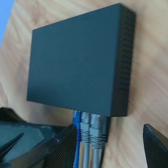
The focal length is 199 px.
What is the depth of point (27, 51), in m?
0.332
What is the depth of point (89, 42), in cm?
19.2
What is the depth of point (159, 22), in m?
0.171
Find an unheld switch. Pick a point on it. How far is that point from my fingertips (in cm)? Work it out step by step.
Where the fingertips would meet: at (110, 128), depth ≈ 14.9 cm
Unheld switch: at (75, 62), depth ≈ 20.4 cm
Ahead = object depth − fingertip depth = 20.4 − 14.9 = 5.5 cm
Right of the fingertips ≈ -3.6 cm
Down from the fingertips ≈ -6.1 cm
Total distance = √(ahead² + right² + down²) = √(5.5² + (-3.6)² + (-6.1)²) = 9.0 cm
